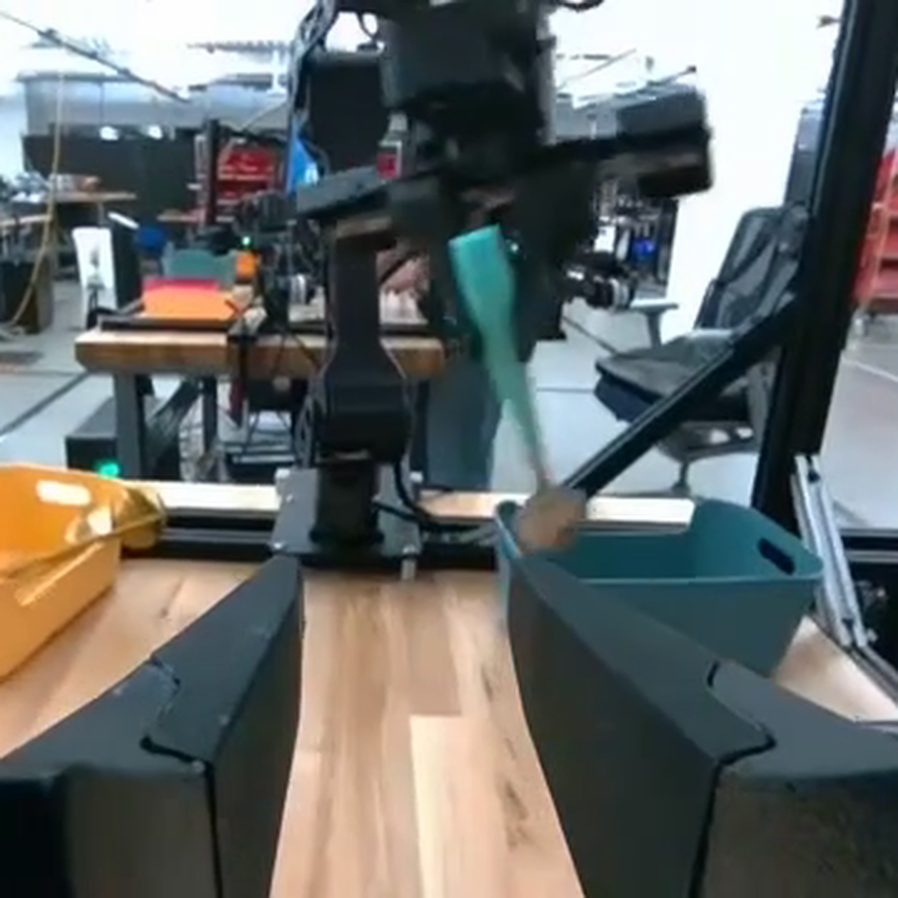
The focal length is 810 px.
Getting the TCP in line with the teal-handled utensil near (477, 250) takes 5 centimeters to the right and 2 centimeters up.
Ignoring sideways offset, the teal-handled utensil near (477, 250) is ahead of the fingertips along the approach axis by 26 centimeters.
